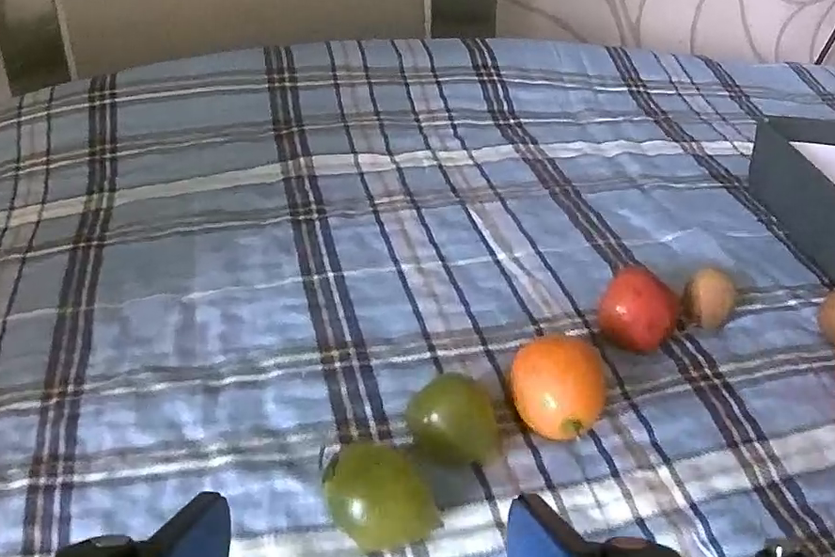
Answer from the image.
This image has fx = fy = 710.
Operator: Give your best guess for how wide the orange seen at 557,384 is. Answer in cm. A rough figure will do. Return JSON.
Robot: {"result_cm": 3}
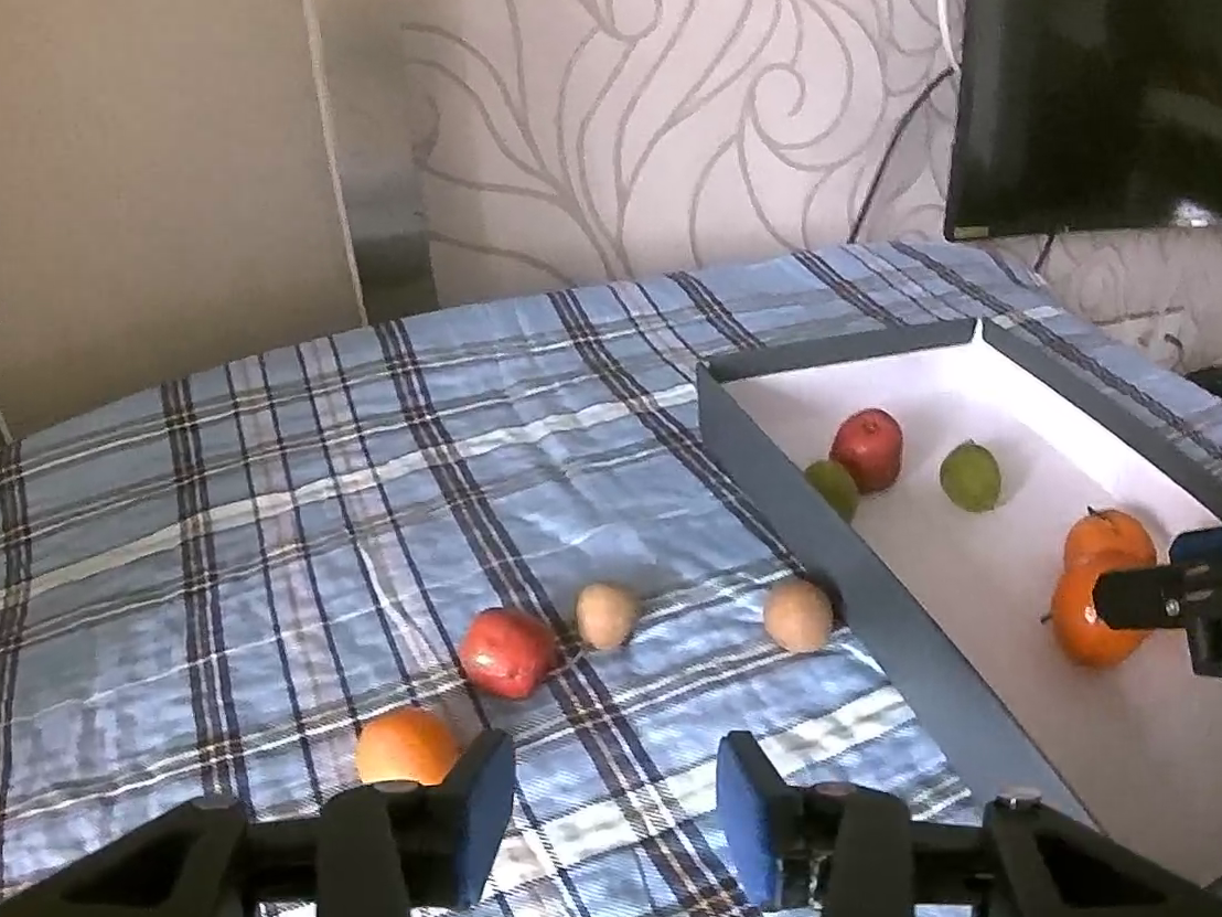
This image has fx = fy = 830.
Operator: Give your best guess for how wide the glossy red apple seen at 867,445 is. Answer in cm. A rough figure will do. Return JSON.
Robot: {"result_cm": 3}
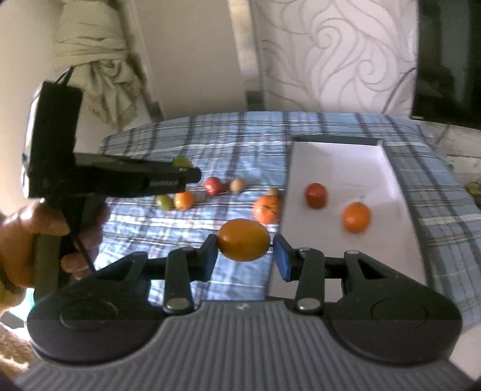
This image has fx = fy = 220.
Operator: Give your best guess for how wide the red apple seen at 316,193 is. Answer in cm. A rough figure will do. Return JSON.
Robot: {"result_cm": 3}
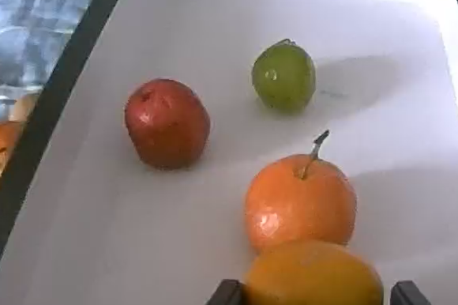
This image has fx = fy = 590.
Operator: Give your best guess for how wide the green fruit seen at 285,77 is. Answer in cm. A rough figure will do. Return JSON.
Robot: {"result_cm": 3}
